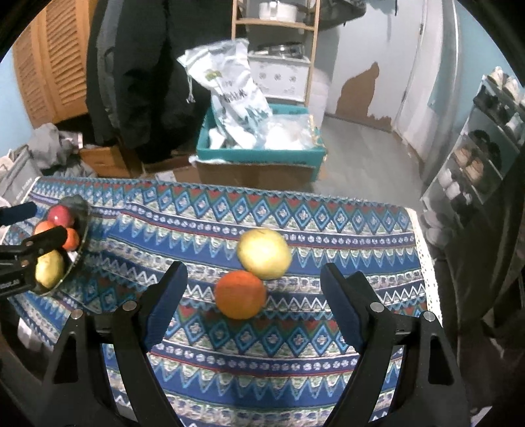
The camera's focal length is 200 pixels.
Teleop here, how wide is the yellow round fruit seen at 263,251 so I can set the jaws?
About 3 inches
Find the depth of the yellow round fruit seen at 263,251.
About 10 inches
What's the spatial distance between the orange-red fruit seen at 239,292 and the blue patterned cloth seen at 281,367?
About 5 inches
